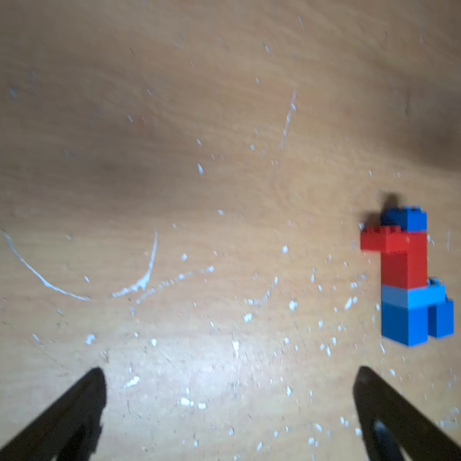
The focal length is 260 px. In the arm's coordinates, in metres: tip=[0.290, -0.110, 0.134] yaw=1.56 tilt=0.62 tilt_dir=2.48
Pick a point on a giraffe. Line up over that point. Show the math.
Giraffe: pixel (406, 275)
Spot straight below the gripper: (161, 301)
Error right in the picture ≈ 0.253 m
Error up in the picture ≈ 0.011 m
Picture right, in the arm's axes = (cos(yaw), sin(yaw)) = (cos(1.56), sin(1.56)) = (0.011, 1.000)
Picture up, in the arm's axes = (-sin(yaw), cos(yaw)) = (-1.000, 0.011)
Move = error right * picture right + error up * picture up = 0.253 * (0.011, 1.000) + 0.011 * (-1.000, 0.011) = (-0.008, 0.253) m
New position = tip + move = (0.290, -0.110) + (-0.008, 0.253) = (0.282, 0.143) m
Length of the move = sqrt((-0.008)^2 + 0.253^2) = 0.253 m
Lined up before moving (within 0.02 m)? 0.253 >= 0.02, so no
